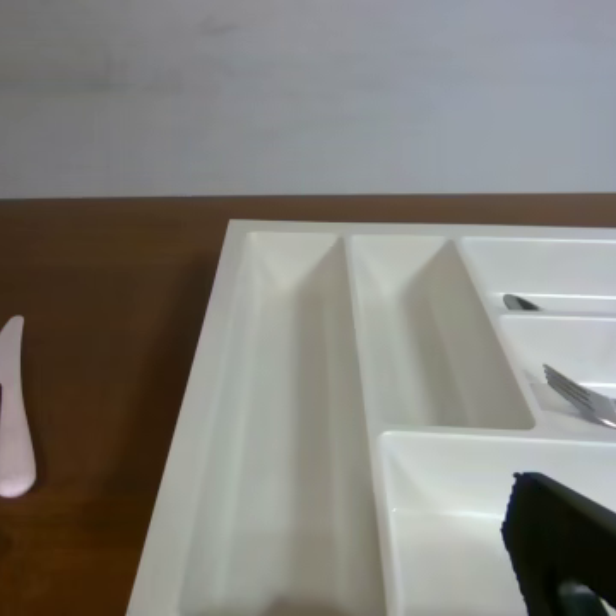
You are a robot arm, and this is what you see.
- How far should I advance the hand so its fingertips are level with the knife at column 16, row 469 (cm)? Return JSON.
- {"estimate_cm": 16.1}
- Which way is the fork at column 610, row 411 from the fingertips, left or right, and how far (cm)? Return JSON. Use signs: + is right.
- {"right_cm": 22.0}
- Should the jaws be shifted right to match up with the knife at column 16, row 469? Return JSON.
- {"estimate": false}
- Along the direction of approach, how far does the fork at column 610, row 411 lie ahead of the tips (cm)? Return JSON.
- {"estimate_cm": 20.3}
